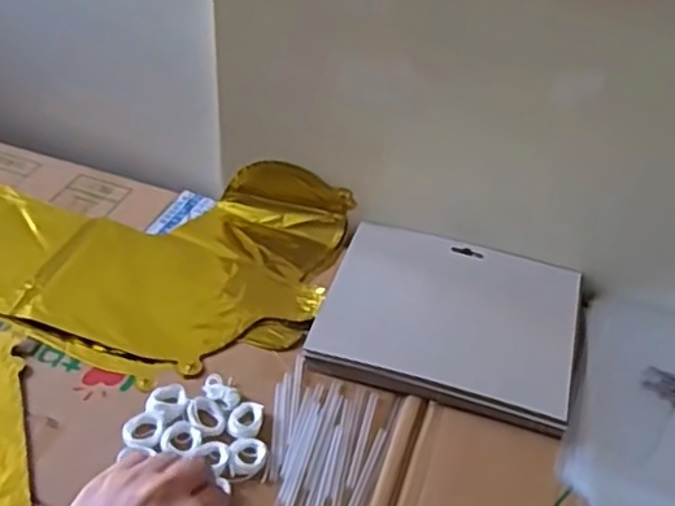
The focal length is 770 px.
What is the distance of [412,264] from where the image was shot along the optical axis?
0.647 metres

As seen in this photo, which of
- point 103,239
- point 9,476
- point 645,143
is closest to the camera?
point 9,476

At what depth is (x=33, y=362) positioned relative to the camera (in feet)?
1.821

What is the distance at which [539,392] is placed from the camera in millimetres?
555

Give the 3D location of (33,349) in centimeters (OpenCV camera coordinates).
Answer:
(-22.2, 7.1, 56.5)

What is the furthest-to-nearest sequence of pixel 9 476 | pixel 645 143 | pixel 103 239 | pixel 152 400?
pixel 645 143
pixel 103 239
pixel 152 400
pixel 9 476

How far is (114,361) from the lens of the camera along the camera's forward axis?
1.858 feet

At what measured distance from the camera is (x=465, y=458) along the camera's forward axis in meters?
0.523

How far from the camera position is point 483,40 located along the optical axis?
2.889 ft

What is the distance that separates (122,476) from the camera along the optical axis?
1.357 feet

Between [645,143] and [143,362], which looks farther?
[645,143]

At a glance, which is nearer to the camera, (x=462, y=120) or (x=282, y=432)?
(x=282, y=432)

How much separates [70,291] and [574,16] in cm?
59.3

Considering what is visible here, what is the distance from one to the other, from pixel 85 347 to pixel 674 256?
503 mm

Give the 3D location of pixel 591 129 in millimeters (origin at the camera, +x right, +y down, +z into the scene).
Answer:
(280, -136, 860)

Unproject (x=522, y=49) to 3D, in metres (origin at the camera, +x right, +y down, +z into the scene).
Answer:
(0.205, -0.224, 0.872)

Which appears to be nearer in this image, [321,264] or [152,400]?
[152,400]

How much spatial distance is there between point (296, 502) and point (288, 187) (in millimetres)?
297

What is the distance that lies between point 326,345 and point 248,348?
0.202 feet

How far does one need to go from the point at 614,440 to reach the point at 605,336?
98 millimetres

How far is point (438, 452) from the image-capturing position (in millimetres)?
527

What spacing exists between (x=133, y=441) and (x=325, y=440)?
0.128m

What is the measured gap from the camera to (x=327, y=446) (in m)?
0.519
